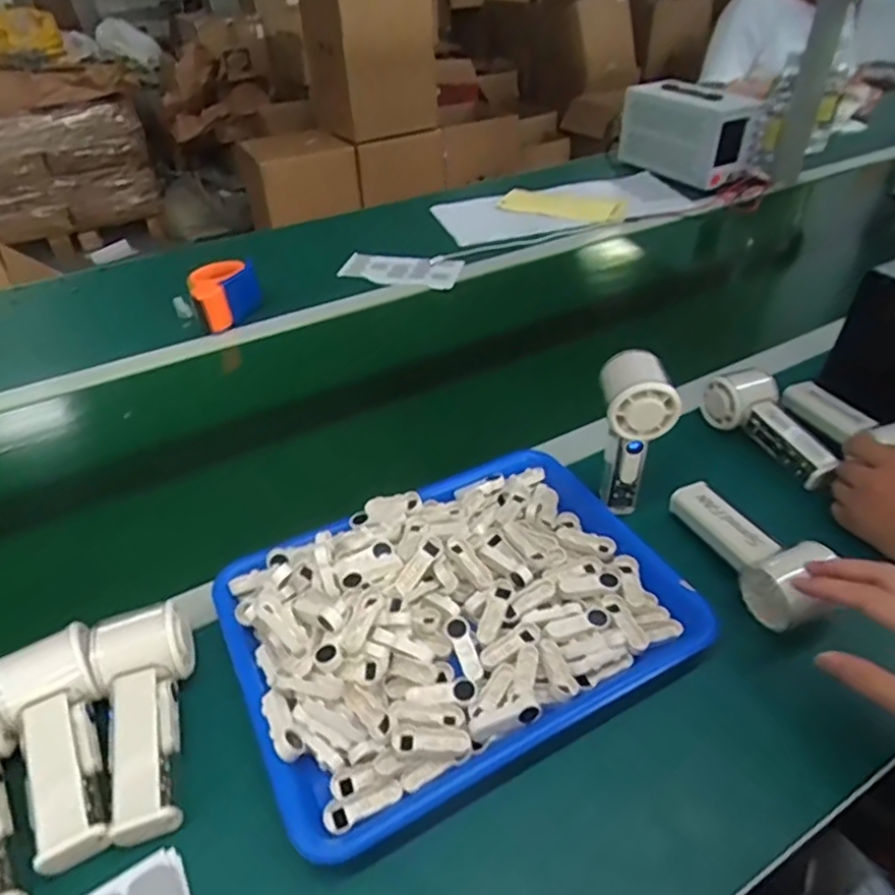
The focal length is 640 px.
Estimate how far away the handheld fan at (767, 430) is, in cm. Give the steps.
Endpoints: (710, 380), (838, 465)
Physical span ≈ 15.9 cm
Span in pixels = √((838 − 710)² + (465 − 380)²) = 154 px
Distance = focal length × physical span / span in pixels = 640 × 15.9 / 154 = 66.1 cm
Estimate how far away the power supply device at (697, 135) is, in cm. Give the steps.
Endpoints: (622, 110), (744, 149)
Physical span ≈ 27.5 cm
Span in pixels = √((744 − 622)² + (149 − 110)²) = 128 px
Distance = focal length × physical span / span in pixels = 640 × 27.5 / 128 = 137.5 cm
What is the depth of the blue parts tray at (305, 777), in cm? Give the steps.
Endpoints: (285, 833), (699, 594)
Physical span ≈ 38.4 cm
Span in pixels = √((699 − 285)² + (833 − 594)²) = 478 px
Distance = focal length × physical span / span in pixels = 640 × 38.4 / 478 = 51.4 cm
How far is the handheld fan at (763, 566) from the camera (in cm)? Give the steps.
Endpoints: (671, 495), (832, 609)
Physical span ≈ 16.4 cm
Span in pixels = √((832 − 671)² + (609 − 495)²) = 197 px
Distance = focal length × physical span / span in pixels = 640 × 16.4 / 197 = 53.3 cm
